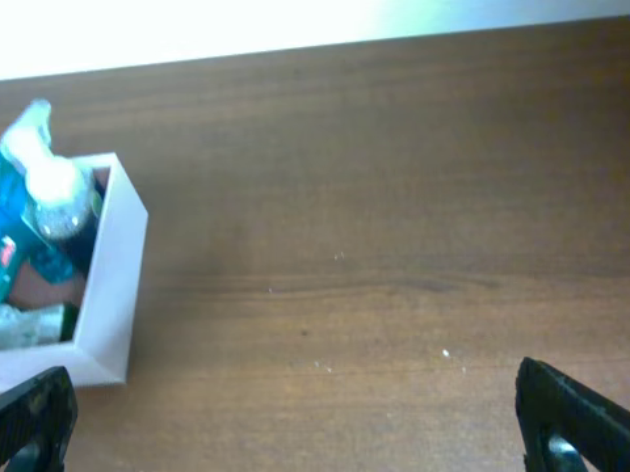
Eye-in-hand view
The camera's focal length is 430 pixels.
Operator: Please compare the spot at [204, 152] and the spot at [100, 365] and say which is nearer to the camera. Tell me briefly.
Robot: Going with the spot at [100, 365].
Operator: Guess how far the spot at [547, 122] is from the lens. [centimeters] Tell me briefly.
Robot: I'd estimate 53.7 cm.
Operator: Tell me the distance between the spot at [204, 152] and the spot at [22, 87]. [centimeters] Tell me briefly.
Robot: That's roughly 35.1 cm.
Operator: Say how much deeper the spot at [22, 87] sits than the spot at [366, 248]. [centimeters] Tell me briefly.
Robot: Just about 18.0 cm.
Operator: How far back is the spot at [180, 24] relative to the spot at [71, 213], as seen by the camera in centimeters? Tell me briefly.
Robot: 25.7 cm farther.
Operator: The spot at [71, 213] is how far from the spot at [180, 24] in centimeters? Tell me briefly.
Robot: About 38.5 cm apart.
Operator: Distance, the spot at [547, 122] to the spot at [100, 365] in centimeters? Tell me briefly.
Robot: ~55.2 cm
